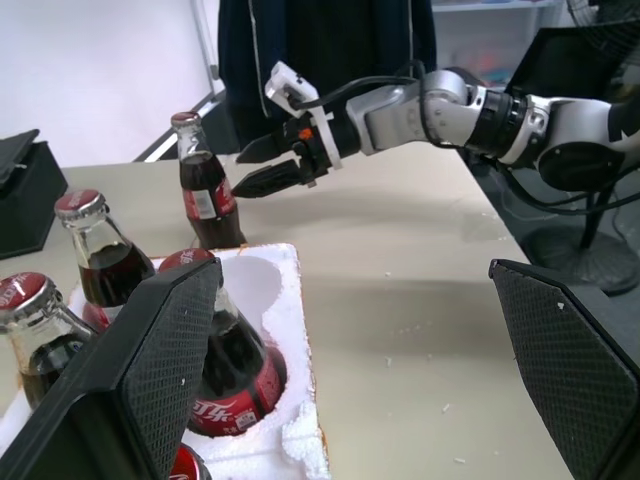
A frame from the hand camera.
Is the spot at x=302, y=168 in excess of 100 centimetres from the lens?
Nope
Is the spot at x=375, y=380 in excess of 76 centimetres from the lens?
Nope
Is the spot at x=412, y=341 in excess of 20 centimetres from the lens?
Yep
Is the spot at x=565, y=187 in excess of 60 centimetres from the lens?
Nope
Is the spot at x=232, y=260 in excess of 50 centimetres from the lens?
Nope
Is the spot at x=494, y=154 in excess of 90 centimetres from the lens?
Nope
